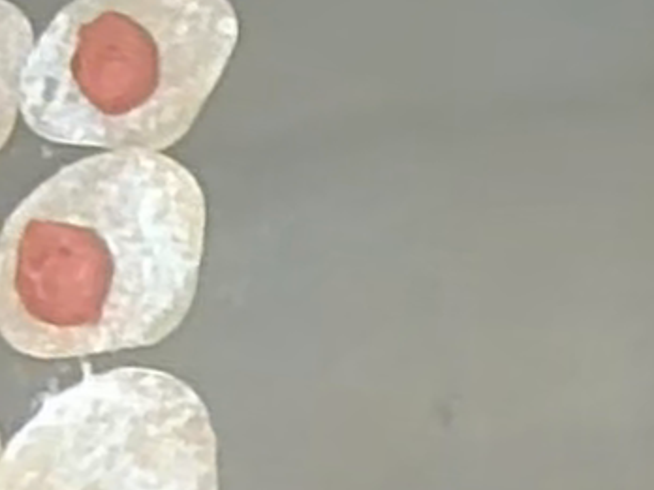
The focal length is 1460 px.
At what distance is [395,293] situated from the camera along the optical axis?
561 mm

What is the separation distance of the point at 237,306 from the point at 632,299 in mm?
150

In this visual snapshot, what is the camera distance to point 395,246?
56.9cm

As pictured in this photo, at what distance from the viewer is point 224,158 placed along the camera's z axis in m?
0.603

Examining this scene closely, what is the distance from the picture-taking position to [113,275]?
0.583 meters

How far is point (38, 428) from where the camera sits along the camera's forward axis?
567mm

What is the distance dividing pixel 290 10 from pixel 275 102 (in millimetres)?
43

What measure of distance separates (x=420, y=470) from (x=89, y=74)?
0.213m

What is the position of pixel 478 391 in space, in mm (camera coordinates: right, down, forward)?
(56, 54, 540)

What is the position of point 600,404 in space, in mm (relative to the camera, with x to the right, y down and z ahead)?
(99, 59, 530)

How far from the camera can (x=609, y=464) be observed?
1.712ft

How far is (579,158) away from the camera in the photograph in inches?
22.34

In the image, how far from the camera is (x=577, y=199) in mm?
561

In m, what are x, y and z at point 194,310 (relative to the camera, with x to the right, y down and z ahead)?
(-0.049, 0.025, 0.578)

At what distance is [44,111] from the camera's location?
24.59 inches
